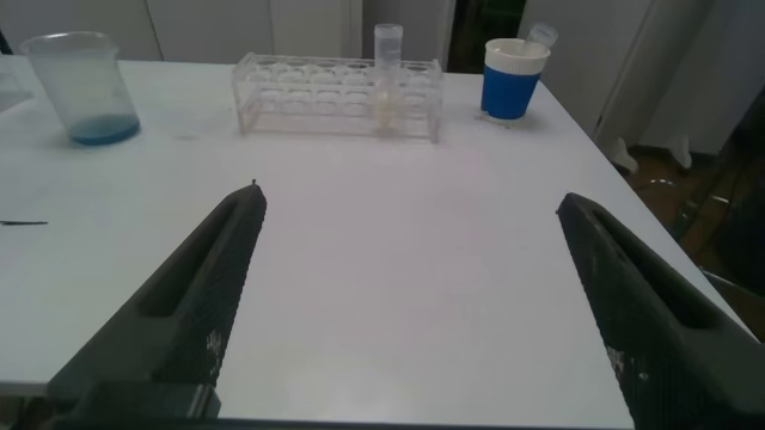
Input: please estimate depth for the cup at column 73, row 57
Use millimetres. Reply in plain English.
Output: Seen from the camera, the cup at column 73, row 57 lies at a depth of 377 millimetres.
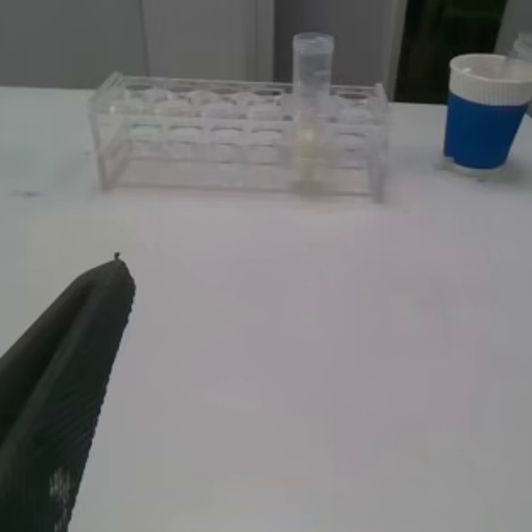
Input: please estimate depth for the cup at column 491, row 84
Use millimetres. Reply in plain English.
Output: Seen from the camera, the cup at column 491, row 84 lies at a depth of 453 millimetres.
